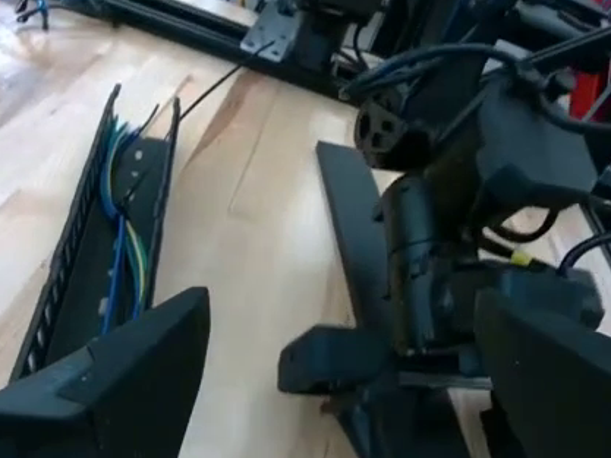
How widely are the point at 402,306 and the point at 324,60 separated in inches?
14.81

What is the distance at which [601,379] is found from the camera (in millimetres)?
69

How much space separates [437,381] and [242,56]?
428 mm

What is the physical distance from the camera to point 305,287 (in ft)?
1.132

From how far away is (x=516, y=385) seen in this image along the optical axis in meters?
0.090

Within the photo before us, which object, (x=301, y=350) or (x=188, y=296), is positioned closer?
(x=188, y=296)

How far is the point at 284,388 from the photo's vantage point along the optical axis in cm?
25.4

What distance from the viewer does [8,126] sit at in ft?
1.202

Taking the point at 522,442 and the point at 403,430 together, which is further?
the point at 403,430

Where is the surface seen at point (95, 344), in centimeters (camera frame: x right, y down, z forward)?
(-3.4, 1.9, 7.5)

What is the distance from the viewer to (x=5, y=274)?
276mm

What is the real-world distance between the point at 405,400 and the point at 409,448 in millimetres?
31

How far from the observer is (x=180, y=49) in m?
0.544

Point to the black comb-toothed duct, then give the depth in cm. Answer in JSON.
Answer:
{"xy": [79, 256], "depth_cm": 29.7}

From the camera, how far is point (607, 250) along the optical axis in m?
0.513

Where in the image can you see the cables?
[126, 229]

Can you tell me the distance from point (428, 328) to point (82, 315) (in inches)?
7.56

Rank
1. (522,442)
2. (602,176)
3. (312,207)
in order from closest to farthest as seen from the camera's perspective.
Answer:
(522,442)
(312,207)
(602,176)

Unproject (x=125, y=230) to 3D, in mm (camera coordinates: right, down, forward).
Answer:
(-120, 1, 315)
